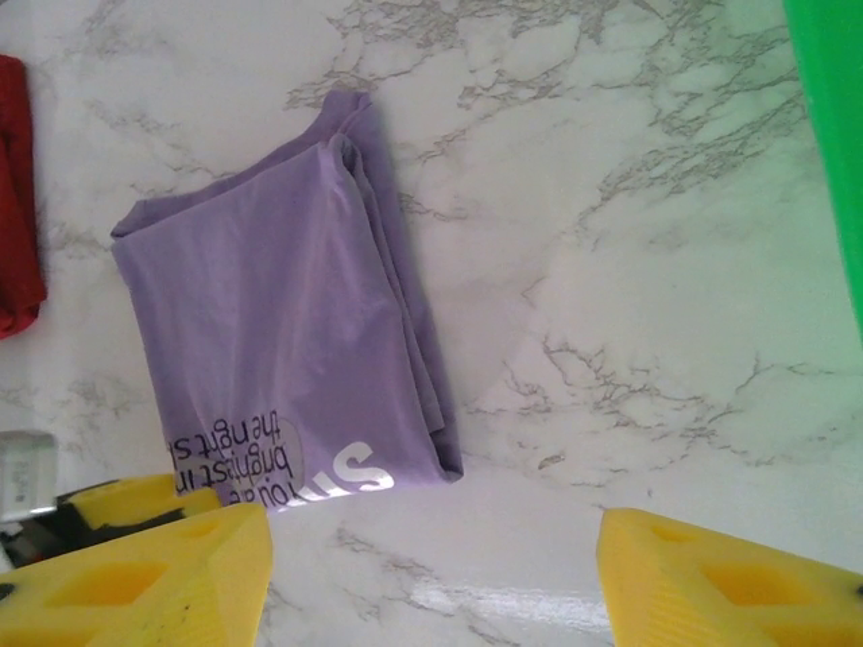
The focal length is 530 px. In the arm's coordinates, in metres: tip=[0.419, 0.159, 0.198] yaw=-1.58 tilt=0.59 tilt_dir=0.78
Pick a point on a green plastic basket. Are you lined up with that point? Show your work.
Green plastic basket: pixel (828, 134)
Going straight down, the gripper lands at: (597, 391)
Gap right in the image: about 0.073 m
Gap up in the image: about 0.085 m
Image right, in the arm's axes = (cos(yaw), sin(yaw)) = (cos(-1.58), sin(-1.58)) = (-0.009, -1.000)
Image up, in the arm's axes = (-sin(yaw), cos(yaw)) = (1.000, -0.009)
Move = gap right * image right + gap up * image up = 0.073 * (-0.009, -1.000) + 0.085 * (1.000, -0.009) = (0.084, -0.074) m
New position = tip + move = (0.419, 0.159) + (0.084, -0.074) = (0.503, 0.085) m
Distance to move = sqrt(0.084^2 + (-0.074)^2) = 0.112 m
Lined up (within 0.02 m)? 0.112 >= 0.02, so no
